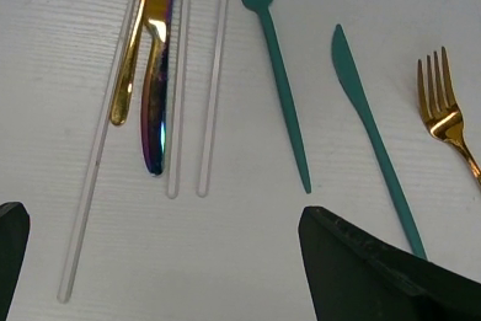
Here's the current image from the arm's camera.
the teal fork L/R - right
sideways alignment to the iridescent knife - left 0.8cm
